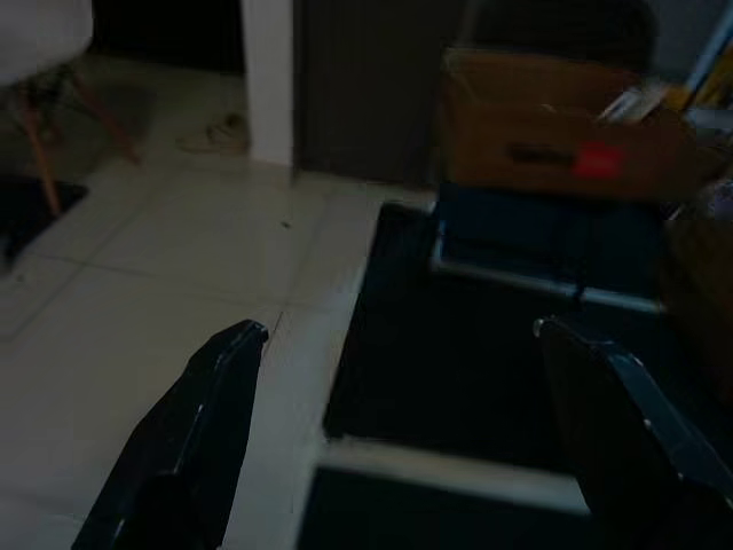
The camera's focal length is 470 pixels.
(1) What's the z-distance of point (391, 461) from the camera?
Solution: 0.886 m.
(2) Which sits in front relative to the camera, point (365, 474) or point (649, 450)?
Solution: Point (649, 450).
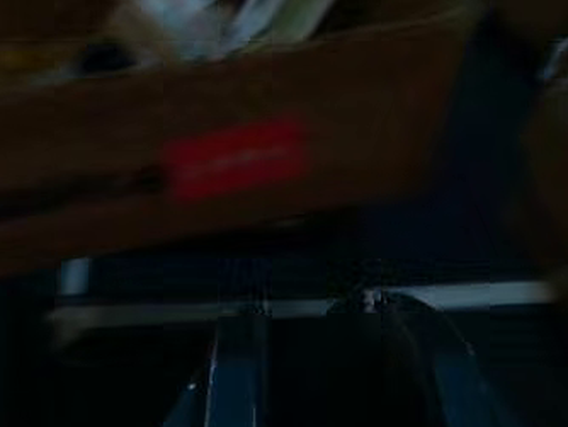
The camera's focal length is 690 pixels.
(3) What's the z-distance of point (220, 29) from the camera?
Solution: 0.636 m.
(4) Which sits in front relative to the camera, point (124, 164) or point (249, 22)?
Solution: Point (124, 164).
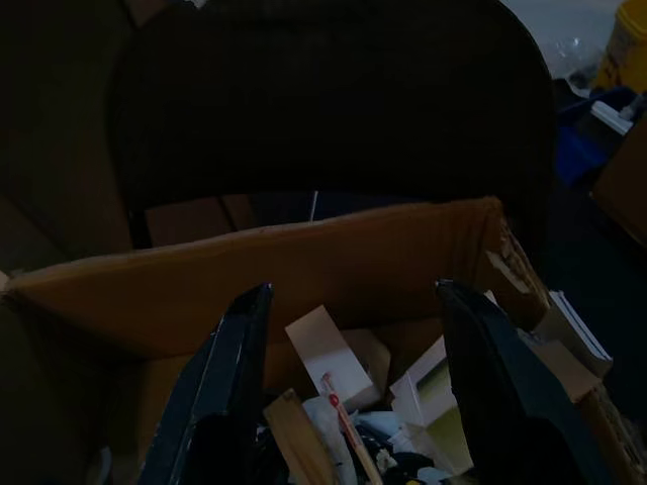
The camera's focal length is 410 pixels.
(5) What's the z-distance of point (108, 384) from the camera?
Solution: 0.466 m.
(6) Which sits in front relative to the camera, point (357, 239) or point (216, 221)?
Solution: Point (357, 239).
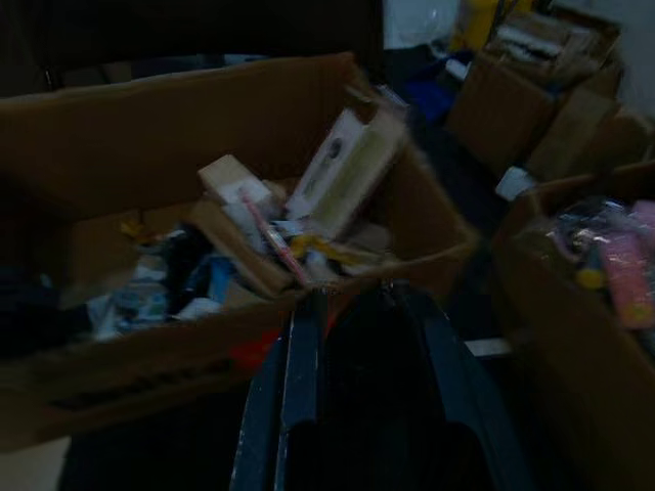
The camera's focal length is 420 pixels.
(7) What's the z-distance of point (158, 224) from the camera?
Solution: 0.568 m.
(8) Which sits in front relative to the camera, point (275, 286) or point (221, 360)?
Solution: Point (221, 360).
